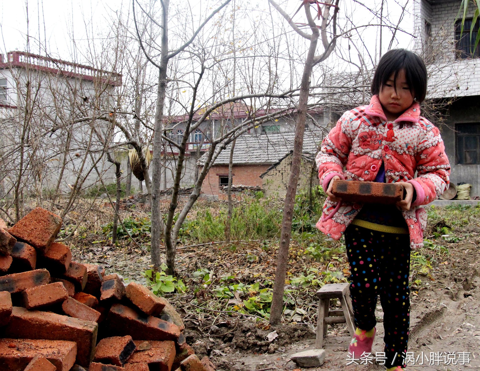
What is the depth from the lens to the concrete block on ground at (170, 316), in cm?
266.8
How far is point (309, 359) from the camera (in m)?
2.449
